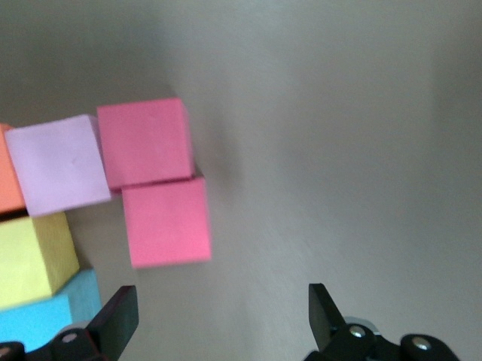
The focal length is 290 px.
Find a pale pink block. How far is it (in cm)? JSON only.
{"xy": [56, 154], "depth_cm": 20.9}
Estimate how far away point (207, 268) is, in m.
0.282
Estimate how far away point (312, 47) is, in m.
0.280
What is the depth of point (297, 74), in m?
0.280
